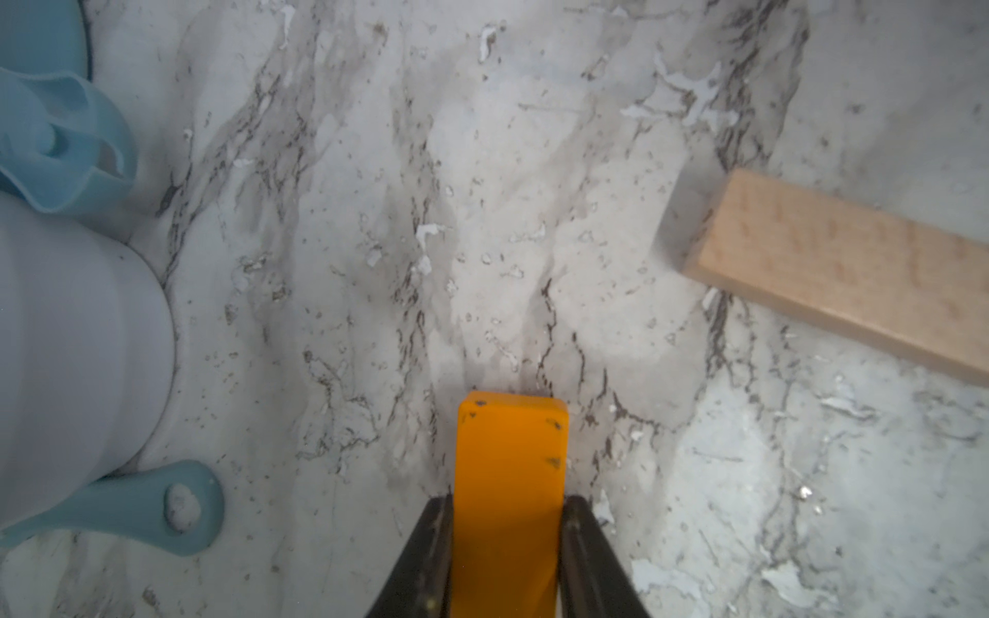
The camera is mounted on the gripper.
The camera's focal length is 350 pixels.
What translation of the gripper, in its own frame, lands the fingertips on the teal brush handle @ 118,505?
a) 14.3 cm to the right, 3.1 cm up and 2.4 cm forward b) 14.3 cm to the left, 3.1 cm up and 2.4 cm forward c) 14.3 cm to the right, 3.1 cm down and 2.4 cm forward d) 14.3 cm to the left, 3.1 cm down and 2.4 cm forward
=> d)
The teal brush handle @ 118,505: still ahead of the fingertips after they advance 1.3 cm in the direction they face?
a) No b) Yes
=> b)
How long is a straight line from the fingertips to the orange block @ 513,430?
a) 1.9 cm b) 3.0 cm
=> b)
